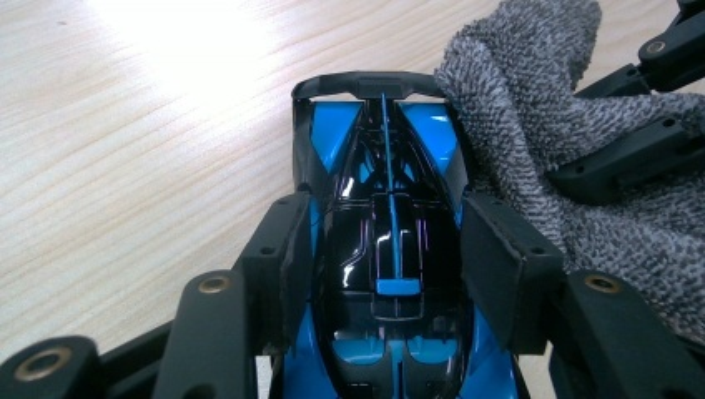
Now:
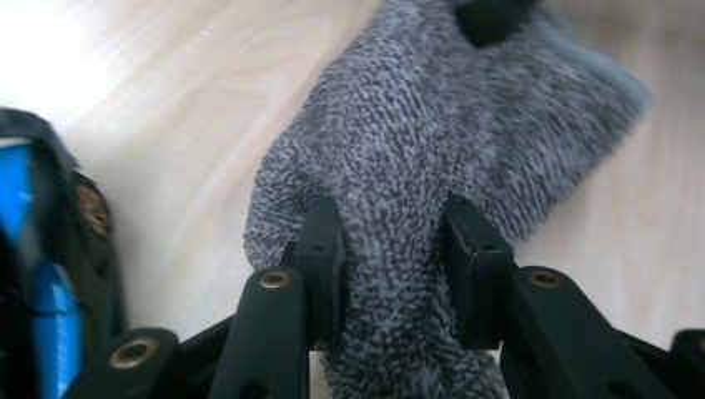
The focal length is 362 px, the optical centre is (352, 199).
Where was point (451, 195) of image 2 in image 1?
moved
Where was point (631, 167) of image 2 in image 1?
out of view
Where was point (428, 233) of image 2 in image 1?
moved
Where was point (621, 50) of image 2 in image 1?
out of view
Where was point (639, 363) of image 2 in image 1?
on the gripper
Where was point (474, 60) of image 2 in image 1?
out of view
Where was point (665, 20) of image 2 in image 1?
out of view
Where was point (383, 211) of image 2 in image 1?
moved
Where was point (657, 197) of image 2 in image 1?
out of view
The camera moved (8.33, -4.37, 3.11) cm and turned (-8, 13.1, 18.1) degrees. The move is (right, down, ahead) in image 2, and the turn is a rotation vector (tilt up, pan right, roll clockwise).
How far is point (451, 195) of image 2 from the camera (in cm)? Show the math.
Match in image 1: it moved, so can't triangulate
Depth ≈ 9.2 cm
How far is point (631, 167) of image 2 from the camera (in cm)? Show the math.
Match in image 1: out of view, so can't triangulate
Depth ≈ 15.7 cm
